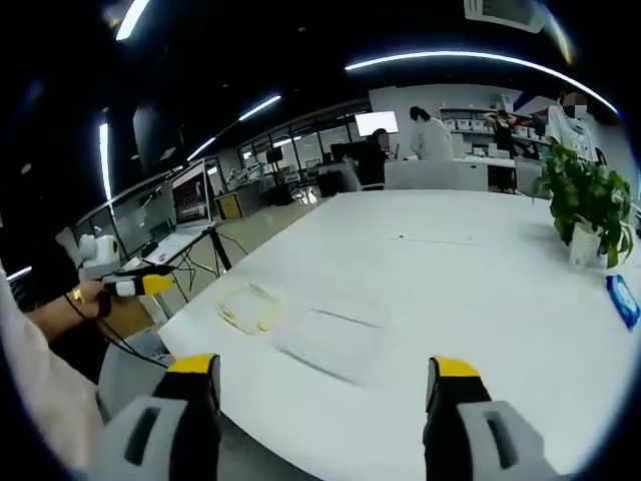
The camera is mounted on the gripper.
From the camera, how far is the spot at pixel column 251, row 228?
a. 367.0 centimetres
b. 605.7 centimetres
a. 367.0 centimetres
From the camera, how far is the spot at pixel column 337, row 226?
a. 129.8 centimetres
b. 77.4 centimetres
b. 77.4 centimetres
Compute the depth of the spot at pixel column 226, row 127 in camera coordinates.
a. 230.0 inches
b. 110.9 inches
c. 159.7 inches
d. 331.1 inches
c. 159.7 inches
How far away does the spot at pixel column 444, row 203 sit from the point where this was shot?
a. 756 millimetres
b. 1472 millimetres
a. 756 millimetres
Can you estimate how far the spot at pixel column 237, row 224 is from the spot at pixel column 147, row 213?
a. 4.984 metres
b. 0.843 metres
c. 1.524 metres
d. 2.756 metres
d. 2.756 metres
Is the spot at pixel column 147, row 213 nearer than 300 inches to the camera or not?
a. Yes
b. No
a. Yes
